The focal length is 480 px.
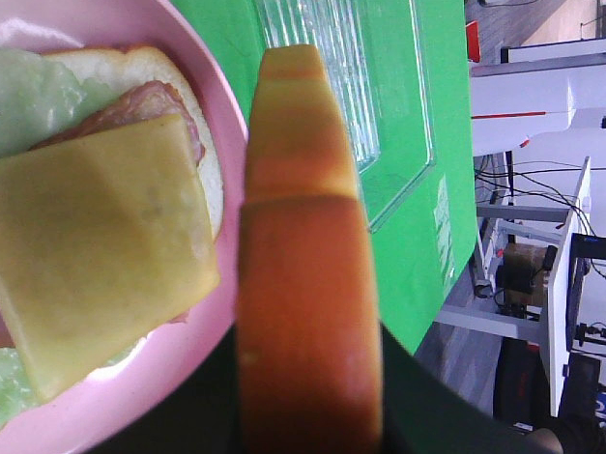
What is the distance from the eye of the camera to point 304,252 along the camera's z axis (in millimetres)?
63

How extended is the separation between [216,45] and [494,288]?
12.675 ft

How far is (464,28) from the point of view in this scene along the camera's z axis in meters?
0.588

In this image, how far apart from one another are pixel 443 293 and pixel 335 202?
1.842 ft

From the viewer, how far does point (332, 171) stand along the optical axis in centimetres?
7.3

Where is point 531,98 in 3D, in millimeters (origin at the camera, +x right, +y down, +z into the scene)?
(816, -463, 1703)

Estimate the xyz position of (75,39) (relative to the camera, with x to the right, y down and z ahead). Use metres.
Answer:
(-0.088, -0.073, 0.183)

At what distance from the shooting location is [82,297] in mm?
168

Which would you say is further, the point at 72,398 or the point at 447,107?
the point at 447,107

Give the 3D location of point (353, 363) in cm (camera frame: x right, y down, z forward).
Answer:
(0.6, 1.7, 6.1)

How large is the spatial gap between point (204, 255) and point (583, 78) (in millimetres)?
1761

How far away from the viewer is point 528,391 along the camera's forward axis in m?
2.631

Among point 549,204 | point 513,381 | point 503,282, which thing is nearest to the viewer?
point 513,381

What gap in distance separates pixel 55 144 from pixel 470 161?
591mm

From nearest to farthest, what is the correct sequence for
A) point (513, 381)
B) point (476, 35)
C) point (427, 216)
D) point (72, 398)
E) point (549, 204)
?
point (72, 398) → point (427, 216) → point (476, 35) → point (513, 381) → point (549, 204)

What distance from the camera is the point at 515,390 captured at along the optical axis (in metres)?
2.666

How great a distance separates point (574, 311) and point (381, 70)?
6.493 ft

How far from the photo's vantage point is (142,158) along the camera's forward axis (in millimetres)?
181

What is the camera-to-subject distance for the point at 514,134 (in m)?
1.784

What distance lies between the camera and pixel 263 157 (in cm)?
7.5

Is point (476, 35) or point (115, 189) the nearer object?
point (115, 189)

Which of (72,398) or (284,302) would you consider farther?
(72,398)

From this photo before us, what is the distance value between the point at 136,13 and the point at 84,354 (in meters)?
0.131
